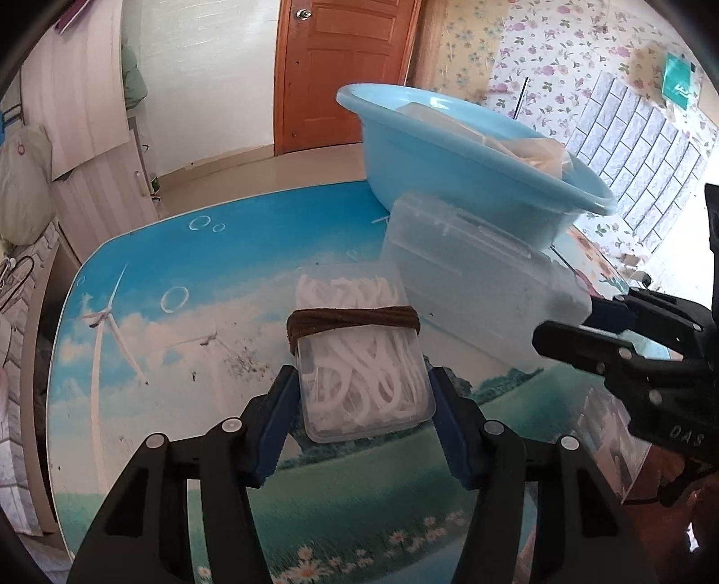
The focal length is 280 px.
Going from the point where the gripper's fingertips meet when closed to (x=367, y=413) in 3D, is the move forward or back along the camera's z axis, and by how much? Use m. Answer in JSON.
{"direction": "back", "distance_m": 0.034}

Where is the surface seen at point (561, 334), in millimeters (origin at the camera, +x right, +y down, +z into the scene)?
(89, 15, 99)

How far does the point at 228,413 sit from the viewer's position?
109 millimetres

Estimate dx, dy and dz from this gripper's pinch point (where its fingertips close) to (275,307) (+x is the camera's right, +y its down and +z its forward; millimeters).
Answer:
(-47, -31, 19)

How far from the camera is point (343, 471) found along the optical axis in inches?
3.94

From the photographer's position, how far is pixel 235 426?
2.69 inches

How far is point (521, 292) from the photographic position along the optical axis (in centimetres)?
11.6

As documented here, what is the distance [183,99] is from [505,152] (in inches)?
56.46

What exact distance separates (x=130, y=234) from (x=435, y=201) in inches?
9.78

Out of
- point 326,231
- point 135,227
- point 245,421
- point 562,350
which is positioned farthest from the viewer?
point 135,227

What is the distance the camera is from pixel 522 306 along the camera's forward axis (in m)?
0.119

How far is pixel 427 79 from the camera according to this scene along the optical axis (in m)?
1.270

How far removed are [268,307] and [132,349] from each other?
90 mm

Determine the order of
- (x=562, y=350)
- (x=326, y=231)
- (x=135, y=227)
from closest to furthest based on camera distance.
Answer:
(x=562, y=350) → (x=326, y=231) → (x=135, y=227)

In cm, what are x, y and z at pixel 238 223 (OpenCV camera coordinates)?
(-9.4, -6.0, 19.3)

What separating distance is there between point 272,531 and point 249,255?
0.160m

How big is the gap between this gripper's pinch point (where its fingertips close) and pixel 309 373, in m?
0.036

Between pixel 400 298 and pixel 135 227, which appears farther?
pixel 135 227

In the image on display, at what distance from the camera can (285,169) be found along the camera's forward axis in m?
1.304

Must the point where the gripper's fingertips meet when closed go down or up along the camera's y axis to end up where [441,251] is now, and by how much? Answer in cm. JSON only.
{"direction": "up", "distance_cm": 5.8}

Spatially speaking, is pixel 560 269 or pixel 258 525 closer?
pixel 258 525

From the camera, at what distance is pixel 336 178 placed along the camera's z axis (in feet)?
4.231

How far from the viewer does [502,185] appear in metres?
0.118

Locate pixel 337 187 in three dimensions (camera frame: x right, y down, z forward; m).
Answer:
(-0.021, -0.104, 0.238)

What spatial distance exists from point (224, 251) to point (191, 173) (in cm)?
141.7

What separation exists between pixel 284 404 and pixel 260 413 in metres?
0.011
